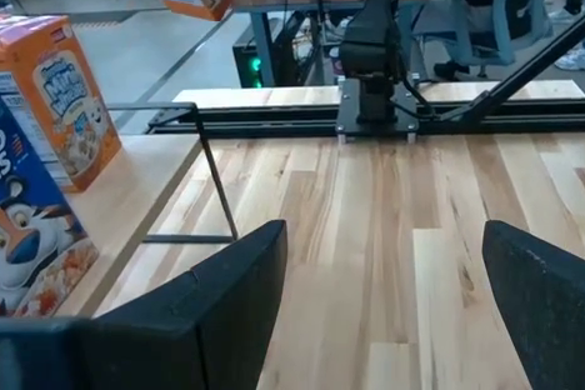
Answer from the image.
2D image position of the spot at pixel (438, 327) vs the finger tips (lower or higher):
Lower
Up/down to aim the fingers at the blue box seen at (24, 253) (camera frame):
Down
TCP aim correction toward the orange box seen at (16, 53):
Left: 23.5 centimeters / up: 3.7 centimeters
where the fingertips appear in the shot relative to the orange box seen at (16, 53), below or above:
Below
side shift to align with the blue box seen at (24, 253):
Left: 18.7 centimeters
